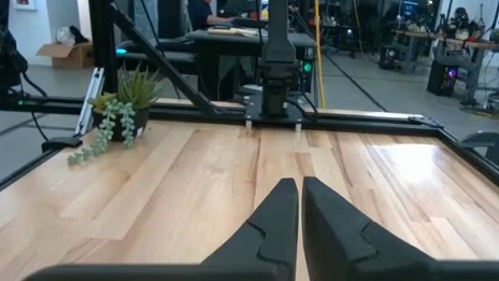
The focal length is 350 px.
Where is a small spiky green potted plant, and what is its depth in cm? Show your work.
Pixel: (120, 109)
Endpoints: (93, 109), (141, 132)
Span in pixels = √((141 - 93)² + (132 - 109)²) = 53 px
True span ≈ 9.1 cm
Distance from the camera = focal length × true span / span in pixels = 350 × 9.1 / 53 = 60.1 cm
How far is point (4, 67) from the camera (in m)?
0.743
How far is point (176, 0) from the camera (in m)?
5.389
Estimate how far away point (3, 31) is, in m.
0.724
